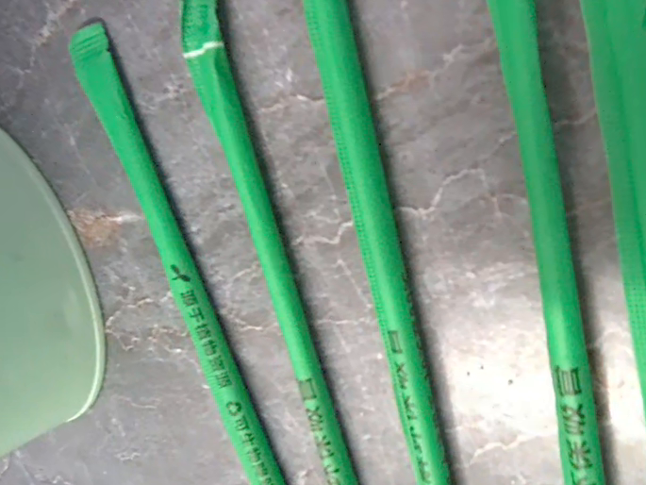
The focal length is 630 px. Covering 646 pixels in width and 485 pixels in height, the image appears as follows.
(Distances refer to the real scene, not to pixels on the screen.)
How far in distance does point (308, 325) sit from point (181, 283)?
0.124ft

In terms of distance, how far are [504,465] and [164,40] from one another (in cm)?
12.2

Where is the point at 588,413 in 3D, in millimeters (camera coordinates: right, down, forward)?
(50, 31, 113)

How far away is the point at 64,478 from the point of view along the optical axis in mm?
280

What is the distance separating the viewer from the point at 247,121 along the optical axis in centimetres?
15.8

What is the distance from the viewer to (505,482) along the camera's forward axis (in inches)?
5.44

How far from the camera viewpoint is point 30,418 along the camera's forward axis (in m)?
0.227

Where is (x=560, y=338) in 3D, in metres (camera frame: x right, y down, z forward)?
(0.044, 0.017, 0.112)

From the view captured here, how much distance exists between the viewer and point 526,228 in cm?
11.7

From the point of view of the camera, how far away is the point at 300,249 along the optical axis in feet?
0.523

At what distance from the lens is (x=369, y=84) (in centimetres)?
13.2

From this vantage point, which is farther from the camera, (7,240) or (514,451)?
(7,240)

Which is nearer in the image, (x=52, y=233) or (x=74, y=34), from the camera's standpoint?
(x=74, y=34)

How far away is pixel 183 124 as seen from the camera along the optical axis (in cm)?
17.3

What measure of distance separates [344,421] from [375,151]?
0.070 m

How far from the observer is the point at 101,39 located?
18.1 centimetres

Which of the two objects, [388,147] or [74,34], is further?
[74,34]

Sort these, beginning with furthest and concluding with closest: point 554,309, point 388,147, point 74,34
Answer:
1. point 74,34
2. point 388,147
3. point 554,309

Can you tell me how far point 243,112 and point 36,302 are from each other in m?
0.091

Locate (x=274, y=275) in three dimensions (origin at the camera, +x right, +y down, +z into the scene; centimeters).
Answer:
(-0.9, 0.7, 16.0)

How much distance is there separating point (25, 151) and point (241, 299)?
0.282 feet

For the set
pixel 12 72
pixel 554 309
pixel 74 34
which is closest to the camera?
pixel 554 309

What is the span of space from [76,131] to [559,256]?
0.474ft
